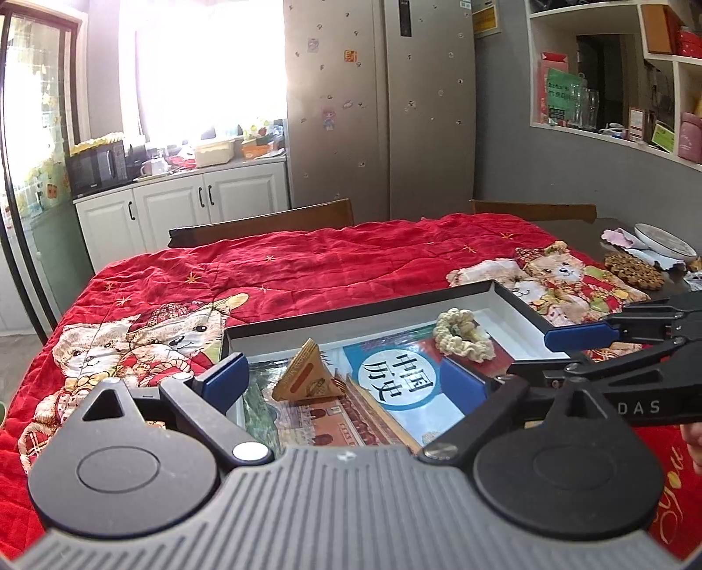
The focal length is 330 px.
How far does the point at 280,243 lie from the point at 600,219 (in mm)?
928

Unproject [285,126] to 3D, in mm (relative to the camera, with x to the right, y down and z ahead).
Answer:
(-273, -664, 1297)

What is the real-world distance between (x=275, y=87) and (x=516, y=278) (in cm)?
196.3

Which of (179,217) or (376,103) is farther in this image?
(179,217)

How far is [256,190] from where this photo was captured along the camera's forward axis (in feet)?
5.552

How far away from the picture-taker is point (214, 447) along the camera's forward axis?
0.200 ft

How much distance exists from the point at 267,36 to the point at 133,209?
4.514ft

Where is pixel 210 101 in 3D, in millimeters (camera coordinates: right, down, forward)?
(-905, -1170, 1782)

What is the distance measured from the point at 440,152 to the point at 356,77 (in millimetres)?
531

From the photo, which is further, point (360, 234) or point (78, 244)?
point (78, 244)

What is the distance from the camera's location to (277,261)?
0.514m

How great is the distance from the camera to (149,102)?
168.7 cm

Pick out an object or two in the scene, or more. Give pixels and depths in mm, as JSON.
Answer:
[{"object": "shallow dark tray", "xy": [351, 312], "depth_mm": 340}, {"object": "small triangular paper packet", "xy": [307, 377], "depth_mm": 254}, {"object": "red quilt", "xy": [334, 267], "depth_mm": 502}]

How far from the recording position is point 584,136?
34.30 inches

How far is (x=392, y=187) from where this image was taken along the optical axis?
57.73 inches

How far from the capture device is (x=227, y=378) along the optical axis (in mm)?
123

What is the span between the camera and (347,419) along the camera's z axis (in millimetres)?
250

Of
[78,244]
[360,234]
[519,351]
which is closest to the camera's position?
[519,351]
